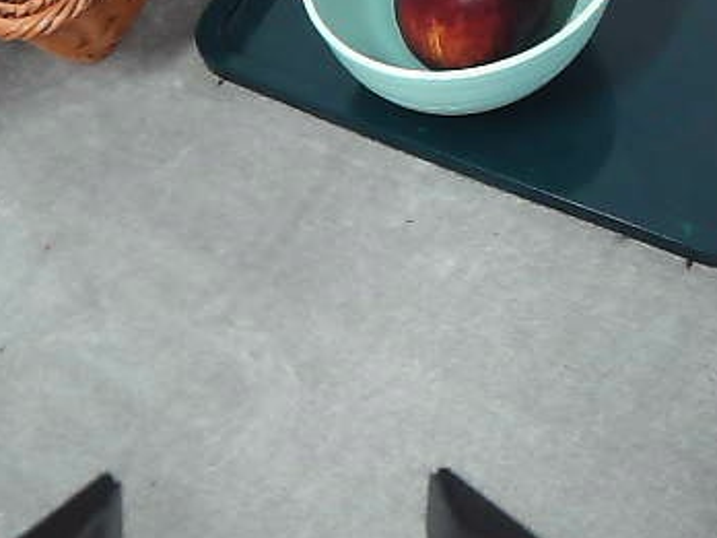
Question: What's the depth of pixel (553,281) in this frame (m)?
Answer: 0.357 m

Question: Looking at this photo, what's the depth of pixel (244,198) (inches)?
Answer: 15.7 in

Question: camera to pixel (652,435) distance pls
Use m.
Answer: 0.325 m

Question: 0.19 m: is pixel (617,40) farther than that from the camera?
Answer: Yes

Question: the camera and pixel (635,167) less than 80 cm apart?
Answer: Yes

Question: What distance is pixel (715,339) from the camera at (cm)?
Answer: 33.6 cm

